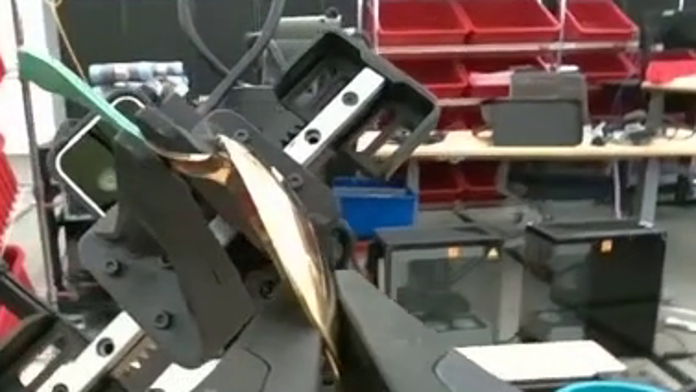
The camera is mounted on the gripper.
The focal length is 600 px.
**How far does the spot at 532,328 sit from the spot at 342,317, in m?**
About 2.489 metres apart.

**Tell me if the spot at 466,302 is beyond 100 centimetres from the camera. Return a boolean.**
True

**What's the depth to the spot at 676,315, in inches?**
Looks like 108.4 inches.

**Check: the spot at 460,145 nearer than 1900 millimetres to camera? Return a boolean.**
False

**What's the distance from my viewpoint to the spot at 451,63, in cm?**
Estimated at 337.7 centimetres.

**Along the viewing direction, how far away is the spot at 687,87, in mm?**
3257 millimetres, roughly.

